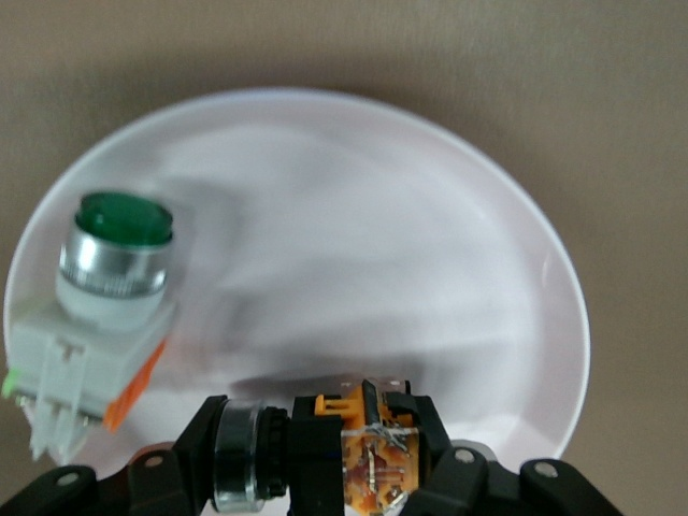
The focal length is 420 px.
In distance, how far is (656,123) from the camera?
12.1 centimetres

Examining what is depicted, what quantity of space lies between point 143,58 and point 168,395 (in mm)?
118

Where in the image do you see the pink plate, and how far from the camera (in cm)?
(410, 237), 13.5 cm

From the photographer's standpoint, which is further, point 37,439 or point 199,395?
point 199,395

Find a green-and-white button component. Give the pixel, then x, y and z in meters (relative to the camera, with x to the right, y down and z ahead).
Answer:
(103,289), at (-0.066, 0.008, 0.112)

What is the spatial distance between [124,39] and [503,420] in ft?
0.584

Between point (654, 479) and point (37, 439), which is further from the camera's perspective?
point (654, 479)

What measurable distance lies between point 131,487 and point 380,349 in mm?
85

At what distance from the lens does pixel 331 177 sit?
0.420 feet

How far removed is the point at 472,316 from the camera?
144 millimetres

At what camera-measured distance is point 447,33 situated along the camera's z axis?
113 millimetres

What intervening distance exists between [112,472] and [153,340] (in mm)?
72

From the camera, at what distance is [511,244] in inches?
5.12

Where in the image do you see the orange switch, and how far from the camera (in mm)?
(359,450), 132 mm

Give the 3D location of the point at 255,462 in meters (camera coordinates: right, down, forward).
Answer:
(-0.028, 0.063, 0.129)

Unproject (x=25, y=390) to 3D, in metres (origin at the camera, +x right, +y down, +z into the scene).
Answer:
(-0.091, 0.037, 0.117)

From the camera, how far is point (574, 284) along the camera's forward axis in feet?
0.414

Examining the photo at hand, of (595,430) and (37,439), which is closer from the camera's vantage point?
(37,439)

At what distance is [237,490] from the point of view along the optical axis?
0.126 metres

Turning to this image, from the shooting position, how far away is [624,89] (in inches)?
4.62
